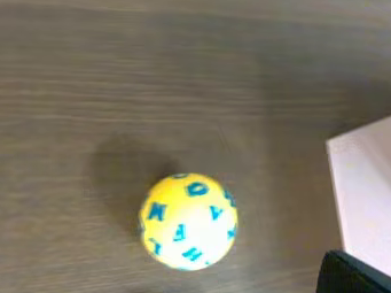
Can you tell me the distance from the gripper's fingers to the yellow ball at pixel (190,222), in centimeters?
13.9
